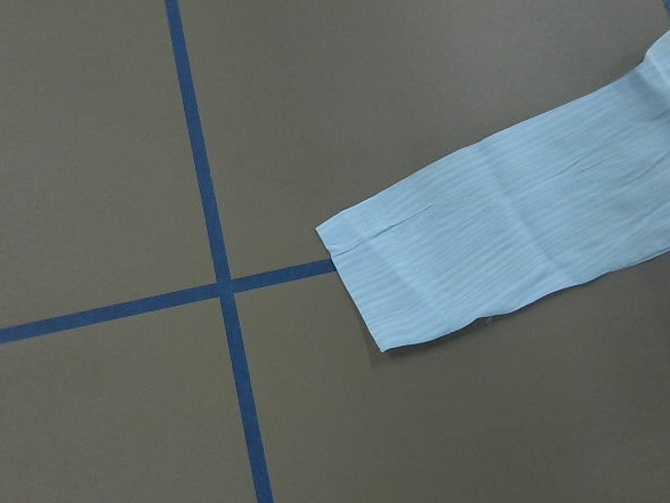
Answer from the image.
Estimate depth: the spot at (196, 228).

Maybe 37.3 cm.

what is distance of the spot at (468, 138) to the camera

The camera is 40.1 cm from the spot at (468, 138).

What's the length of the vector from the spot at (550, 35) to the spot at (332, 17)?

They're about 17.5 cm apart.

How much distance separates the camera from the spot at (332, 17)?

42.1 cm from the camera.

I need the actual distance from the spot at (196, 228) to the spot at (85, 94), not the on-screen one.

13.6 cm or so.

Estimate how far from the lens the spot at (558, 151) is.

It's roughly 40.0 cm from the lens.

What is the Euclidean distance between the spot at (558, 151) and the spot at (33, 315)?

Estimated: 39.0 cm.

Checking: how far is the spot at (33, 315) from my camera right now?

The depth is 35.3 cm.

